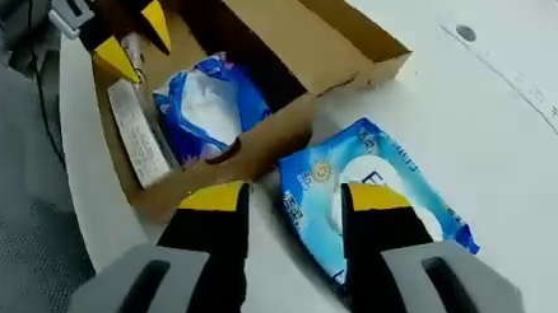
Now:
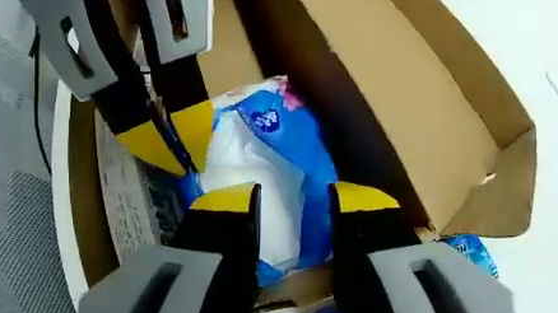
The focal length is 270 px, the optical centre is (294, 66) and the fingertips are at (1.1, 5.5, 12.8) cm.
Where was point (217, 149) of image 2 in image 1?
[188, 94]
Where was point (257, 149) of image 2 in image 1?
[212, 90]
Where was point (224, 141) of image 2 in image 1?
[192, 88]
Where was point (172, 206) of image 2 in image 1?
[165, 141]
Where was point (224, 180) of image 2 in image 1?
[195, 116]
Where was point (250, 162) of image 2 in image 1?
[209, 100]
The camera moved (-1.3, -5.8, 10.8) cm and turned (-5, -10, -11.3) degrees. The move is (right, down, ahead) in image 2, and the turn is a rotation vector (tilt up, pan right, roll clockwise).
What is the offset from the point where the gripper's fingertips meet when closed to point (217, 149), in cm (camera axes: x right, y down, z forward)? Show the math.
In image 1: (188, 94)
Lens distortion: small
Without the rotation = (188, 94) rotated by (5, 10, 11.3) degrees = (238, 54)
Parallax in y = 54 - 149 = -95 px
Pixels from centre = 54 - 66 = -12 px
Depth = (focal length × move down - pixels from centre × move ahead) / parallax = (270 × (-5.8) - (-12) × 10.8) / (-95) = (-1566 - (-129.6)) / (-95) = -1436.4 / (-95) = 15.1 cm
Right of the camera ≈ -4.7 cm
Down from the camera ≈ 5.0 cm
From the fingertips = (right, down, depth) - fingertips = (-4.7, 5.0, 15.1) - (1.1, 5.5, 12.8) = (-5.8, -0.5, 2.3) cm
Between the fingers? no
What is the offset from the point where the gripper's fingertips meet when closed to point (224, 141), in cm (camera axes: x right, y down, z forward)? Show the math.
In image 1: (192, 88)
Lens distortion: small
Without the rotation = (192, 88) rotated by (5, 10, 11.3) degrees = (243, 49)
Parallax in y = 49 - 141 = -92 px
Pixels from centre = 49 - 66 = -17 px
Depth = (focal length × move down - pixels from centre × move ahead) / parallax = (270 × (-5.8) - (-17) × 10.8) / (-92) = (-1566 - (-183.6)) / (-92) = -1382.4 / (-92) = 15.0 cm
Right of the camera ≈ -4.1 cm
Down from the camera ≈ 4.5 cm
From the fingertips = (right, down, depth) - fingertips = (-4.1, 4.5, 15.0) - (1.1, 5.5, 12.8) = (-5.2, -1.0, 2.2) cm
Between the fingers? no
